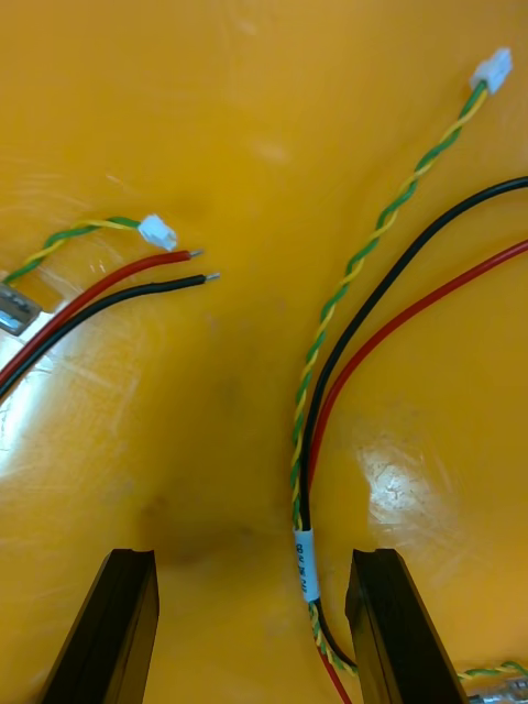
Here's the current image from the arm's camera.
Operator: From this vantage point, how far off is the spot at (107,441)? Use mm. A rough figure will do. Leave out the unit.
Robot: 96
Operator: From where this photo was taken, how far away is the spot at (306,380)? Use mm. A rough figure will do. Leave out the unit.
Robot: 92
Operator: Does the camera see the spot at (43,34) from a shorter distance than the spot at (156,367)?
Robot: Yes.
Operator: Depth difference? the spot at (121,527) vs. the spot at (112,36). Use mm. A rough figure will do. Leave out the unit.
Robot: 35
